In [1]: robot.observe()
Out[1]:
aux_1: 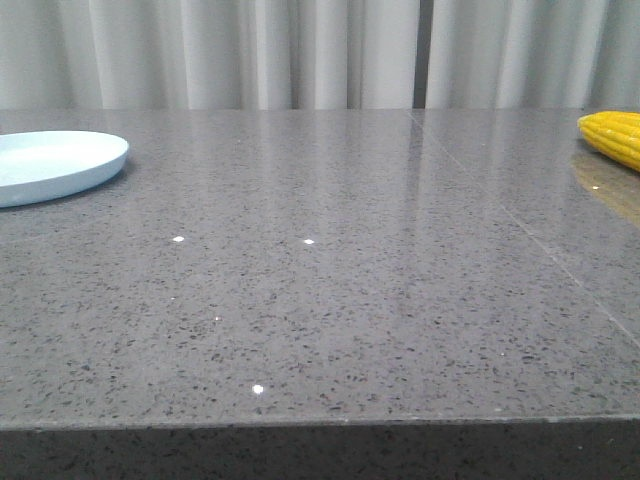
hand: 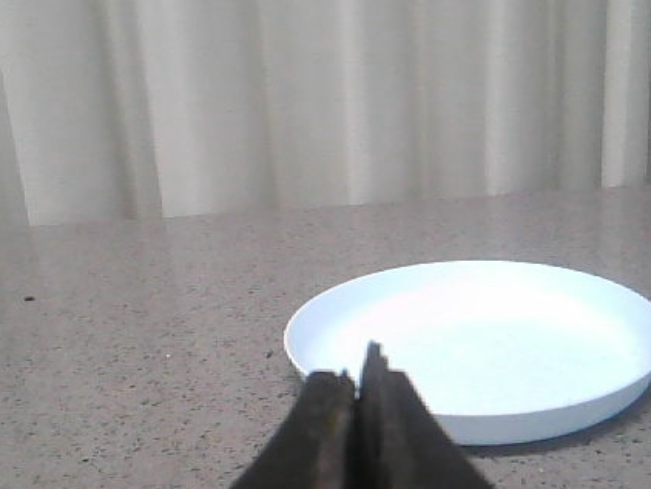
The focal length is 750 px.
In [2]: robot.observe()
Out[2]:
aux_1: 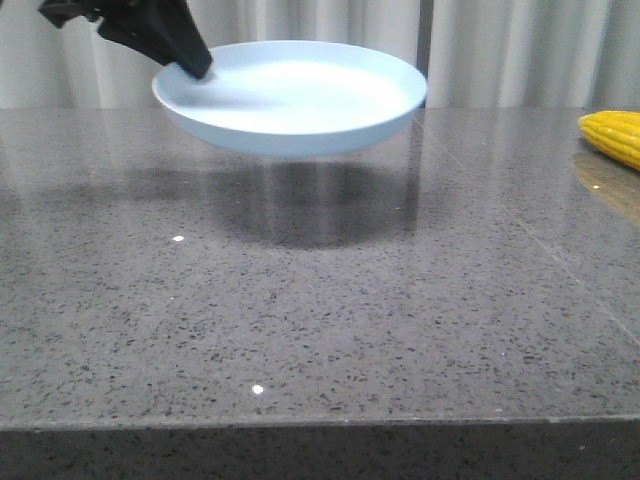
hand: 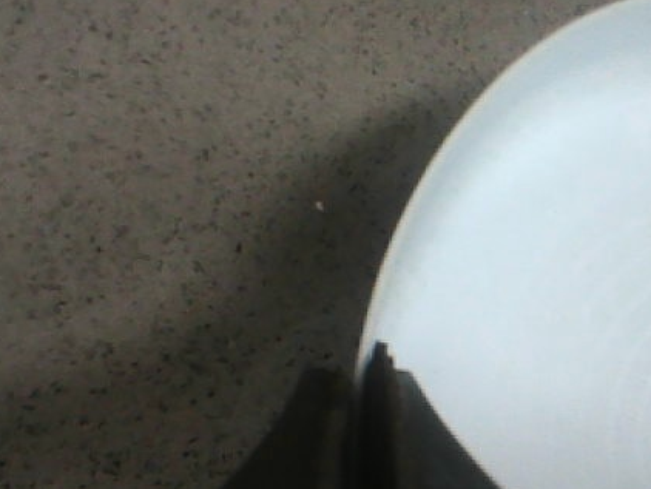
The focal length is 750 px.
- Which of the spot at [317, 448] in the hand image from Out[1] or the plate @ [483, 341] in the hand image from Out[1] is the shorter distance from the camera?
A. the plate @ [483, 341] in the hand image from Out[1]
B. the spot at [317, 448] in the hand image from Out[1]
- B.
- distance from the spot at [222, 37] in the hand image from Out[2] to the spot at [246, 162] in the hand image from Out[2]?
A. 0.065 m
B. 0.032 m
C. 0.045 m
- C.
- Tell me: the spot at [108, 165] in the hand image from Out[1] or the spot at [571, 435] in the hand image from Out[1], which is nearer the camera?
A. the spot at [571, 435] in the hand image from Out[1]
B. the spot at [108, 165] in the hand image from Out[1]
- A.
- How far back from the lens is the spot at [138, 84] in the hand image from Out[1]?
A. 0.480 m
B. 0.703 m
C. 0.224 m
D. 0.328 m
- B.
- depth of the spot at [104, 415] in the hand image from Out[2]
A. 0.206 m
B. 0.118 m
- A.
